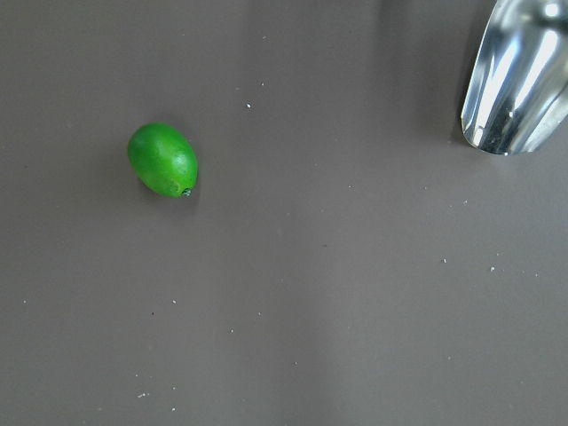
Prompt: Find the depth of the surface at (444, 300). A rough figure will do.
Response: 14 in.

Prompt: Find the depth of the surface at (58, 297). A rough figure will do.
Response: 16 in.

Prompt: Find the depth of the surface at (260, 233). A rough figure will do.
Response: 15 in.

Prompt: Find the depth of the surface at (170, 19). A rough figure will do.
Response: 15 in.

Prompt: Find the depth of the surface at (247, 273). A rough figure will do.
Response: 15 in.

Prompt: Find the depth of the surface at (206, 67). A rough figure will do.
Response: 15 in.

